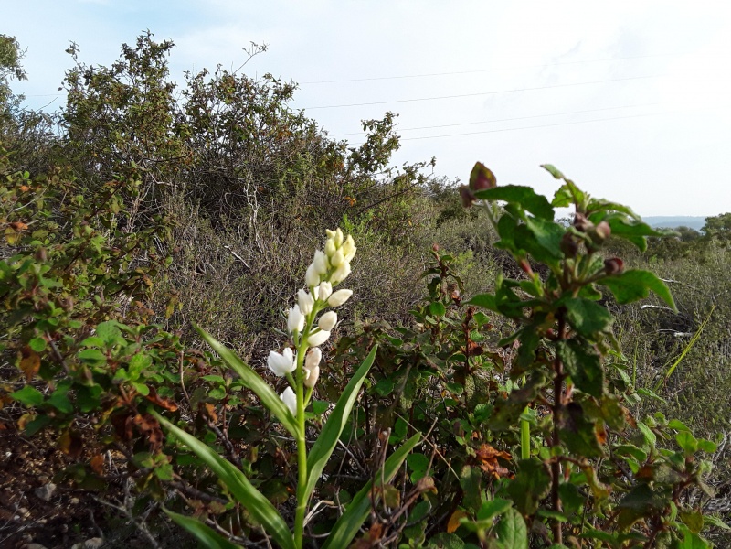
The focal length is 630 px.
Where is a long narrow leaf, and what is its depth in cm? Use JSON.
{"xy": [334, 425], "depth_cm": 32.7}
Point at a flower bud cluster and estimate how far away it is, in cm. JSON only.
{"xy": [307, 315], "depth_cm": 34.1}
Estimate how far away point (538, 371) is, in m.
0.277
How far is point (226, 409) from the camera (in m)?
0.384
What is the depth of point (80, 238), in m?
0.510
